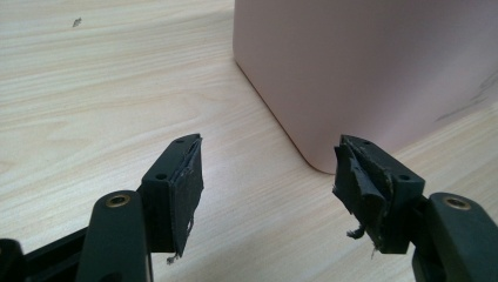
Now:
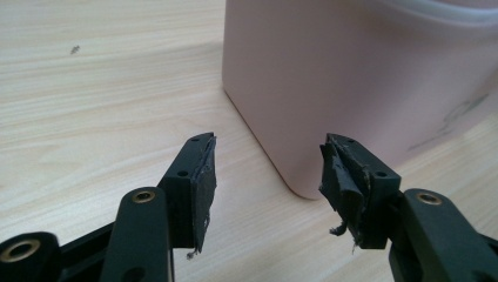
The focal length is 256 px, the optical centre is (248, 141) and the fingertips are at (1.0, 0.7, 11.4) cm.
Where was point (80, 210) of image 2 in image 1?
[93, 187]
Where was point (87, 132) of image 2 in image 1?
[95, 107]
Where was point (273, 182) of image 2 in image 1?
[290, 157]
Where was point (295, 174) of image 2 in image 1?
[313, 149]
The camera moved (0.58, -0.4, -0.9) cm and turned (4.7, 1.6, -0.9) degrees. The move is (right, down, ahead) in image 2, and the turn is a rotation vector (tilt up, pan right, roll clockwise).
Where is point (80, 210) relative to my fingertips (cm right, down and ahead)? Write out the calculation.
Match in image 1: (93, 187)
Lens distortion: small
Corrected for the turn = (93, 187) rotated by (-4.7, -1.6, 0.9) degrees = (79, 207)
Disparity in y = 207 - 210 = -3 px, too small to triangulate
Depth by eye ≈ 15.0 cm
Right of the camera ≈ -10.0 cm
Down from the camera ≈ 4.1 cm
From the fingertips = (right, down, depth) - fingertips = (-10.0, 4.1, 15.0) - (1.0, 0.7, 11.4) = (-11.0, 3.4, 3.6) cm
Between the fingers? no
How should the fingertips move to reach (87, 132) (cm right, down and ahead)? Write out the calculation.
Match in image 1: (95, 107)
Lens distortion: small
Corrected for the turn = (95, 107) rotated by (-4.7, -1.6, 0.9) degrees = (87, 125)
Disparity in y = 125 - 132 = -7 px, too small to triangulate
Depth by eye ≈ 18.7 cm
Right of the camera = (x - centre x) × depth / focal length = (87 - 248) × 18.7 / 256 = -11.8 cm
Down from the camera = (y - centre y) × depth / focal length = (132 - 141) × 18.7 / 256 = -0.7 cm
From the fingertips = (right, down, depth) - fingertips = (-11.8, -0.7, 18.7) - (1.0, 0.7, 11.4) = (-12.8, -1.4, 7.3) cm
Between the fingers? no
